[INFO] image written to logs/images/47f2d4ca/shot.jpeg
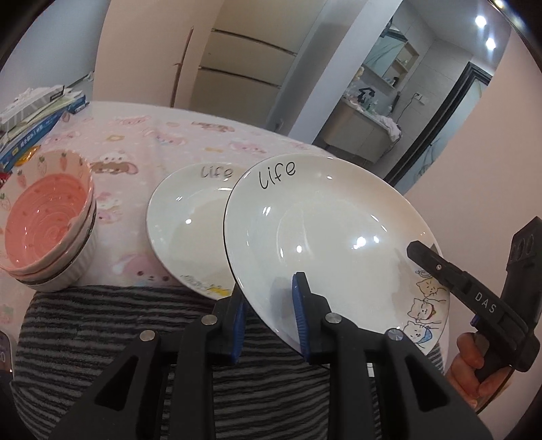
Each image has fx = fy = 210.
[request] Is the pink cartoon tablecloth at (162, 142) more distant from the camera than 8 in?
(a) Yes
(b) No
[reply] (a) Yes
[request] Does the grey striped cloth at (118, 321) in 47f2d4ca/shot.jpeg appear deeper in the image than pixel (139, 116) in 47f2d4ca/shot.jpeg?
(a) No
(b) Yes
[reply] (a) No
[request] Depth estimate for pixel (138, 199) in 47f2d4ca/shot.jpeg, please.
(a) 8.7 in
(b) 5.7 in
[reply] (a) 8.7 in
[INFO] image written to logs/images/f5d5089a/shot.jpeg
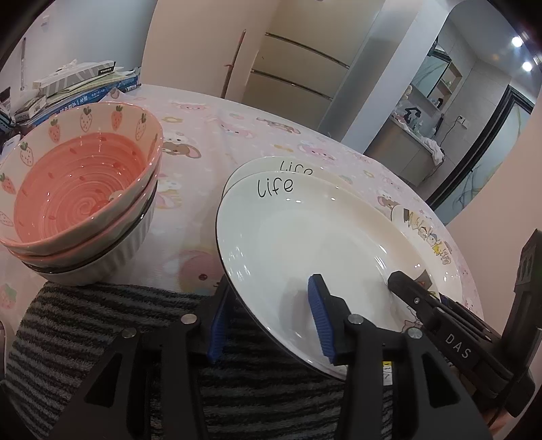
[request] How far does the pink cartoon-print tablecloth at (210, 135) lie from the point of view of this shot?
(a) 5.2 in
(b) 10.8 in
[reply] (b) 10.8 in
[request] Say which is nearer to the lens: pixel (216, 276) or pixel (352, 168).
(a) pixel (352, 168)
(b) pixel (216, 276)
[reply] (b) pixel (216, 276)
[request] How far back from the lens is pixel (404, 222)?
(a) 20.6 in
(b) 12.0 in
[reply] (b) 12.0 in
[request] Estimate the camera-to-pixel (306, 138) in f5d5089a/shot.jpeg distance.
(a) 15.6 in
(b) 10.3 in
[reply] (a) 15.6 in
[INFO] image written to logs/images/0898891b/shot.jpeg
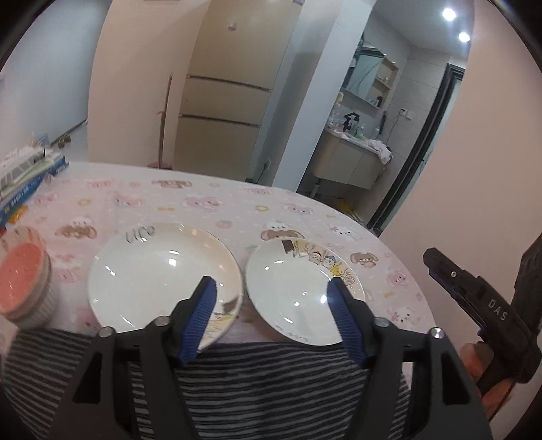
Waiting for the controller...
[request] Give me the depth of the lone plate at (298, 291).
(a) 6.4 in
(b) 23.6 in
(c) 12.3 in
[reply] (c) 12.3 in
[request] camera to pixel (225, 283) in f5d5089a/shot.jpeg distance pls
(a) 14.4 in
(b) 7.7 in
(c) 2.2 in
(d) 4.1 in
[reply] (d) 4.1 in
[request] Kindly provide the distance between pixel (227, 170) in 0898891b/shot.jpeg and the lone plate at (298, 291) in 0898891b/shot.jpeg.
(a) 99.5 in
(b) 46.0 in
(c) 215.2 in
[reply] (b) 46.0 in
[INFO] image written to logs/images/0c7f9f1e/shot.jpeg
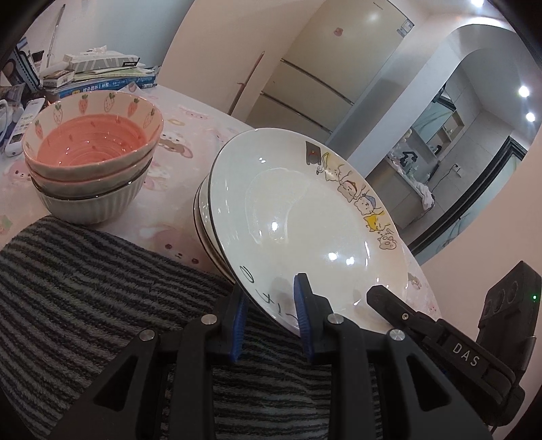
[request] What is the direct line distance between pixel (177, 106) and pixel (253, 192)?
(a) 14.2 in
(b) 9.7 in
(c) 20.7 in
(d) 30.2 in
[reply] (a) 14.2 in
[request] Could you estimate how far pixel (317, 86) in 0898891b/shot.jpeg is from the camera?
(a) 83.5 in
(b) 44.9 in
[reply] (b) 44.9 in
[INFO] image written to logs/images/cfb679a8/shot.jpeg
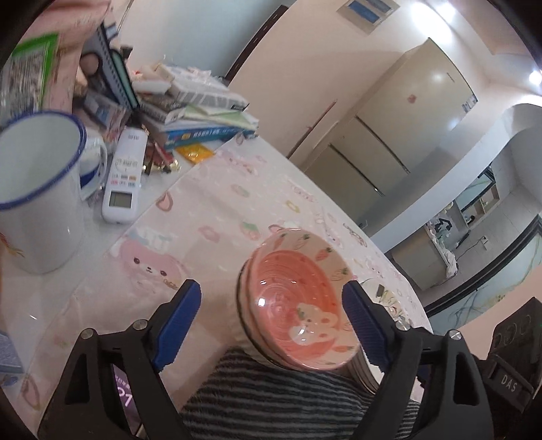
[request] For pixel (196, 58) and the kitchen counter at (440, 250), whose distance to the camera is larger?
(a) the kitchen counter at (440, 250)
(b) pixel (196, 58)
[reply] (b) pixel (196, 58)
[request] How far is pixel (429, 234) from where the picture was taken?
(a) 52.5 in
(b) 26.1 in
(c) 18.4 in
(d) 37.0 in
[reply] (a) 52.5 in
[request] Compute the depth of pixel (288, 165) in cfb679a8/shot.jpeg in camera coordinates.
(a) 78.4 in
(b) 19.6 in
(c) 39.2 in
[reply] (b) 19.6 in
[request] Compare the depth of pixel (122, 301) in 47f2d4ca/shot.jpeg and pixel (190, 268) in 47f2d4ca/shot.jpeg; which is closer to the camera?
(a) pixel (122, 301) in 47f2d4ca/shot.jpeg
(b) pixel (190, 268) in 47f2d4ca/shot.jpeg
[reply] (a) pixel (122, 301) in 47f2d4ca/shot.jpeg
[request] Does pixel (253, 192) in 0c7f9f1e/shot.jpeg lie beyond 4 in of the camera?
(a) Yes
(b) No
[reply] (a) Yes
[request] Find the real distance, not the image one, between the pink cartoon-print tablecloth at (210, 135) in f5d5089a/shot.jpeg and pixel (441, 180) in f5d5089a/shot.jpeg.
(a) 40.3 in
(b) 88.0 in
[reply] (b) 88.0 in
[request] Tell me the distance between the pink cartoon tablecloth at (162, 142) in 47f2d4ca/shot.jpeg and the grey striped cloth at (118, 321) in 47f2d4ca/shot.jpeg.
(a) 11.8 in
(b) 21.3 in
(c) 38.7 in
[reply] (a) 11.8 in
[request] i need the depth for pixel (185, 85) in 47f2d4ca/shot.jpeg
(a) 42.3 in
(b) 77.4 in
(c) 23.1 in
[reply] (a) 42.3 in
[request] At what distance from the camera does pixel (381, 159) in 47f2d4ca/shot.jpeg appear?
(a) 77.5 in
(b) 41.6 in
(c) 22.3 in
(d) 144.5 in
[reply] (a) 77.5 in
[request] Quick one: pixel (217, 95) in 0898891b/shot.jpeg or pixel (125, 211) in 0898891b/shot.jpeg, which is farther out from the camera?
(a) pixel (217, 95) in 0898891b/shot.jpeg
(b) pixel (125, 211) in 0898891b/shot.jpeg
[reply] (a) pixel (217, 95) in 0898891b/shot.jpeg
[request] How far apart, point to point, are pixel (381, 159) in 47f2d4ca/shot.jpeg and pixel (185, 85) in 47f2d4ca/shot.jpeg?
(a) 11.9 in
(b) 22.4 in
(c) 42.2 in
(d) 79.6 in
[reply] (d) 79.6 in
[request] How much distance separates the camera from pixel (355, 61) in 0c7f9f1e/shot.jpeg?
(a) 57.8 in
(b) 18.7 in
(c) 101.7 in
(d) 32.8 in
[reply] (d) 32.8 in
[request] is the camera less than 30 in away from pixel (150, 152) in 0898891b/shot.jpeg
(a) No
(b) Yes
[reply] (a) No
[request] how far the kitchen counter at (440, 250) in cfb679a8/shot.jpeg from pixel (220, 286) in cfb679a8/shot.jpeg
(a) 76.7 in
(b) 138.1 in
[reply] (a) 76.7 in
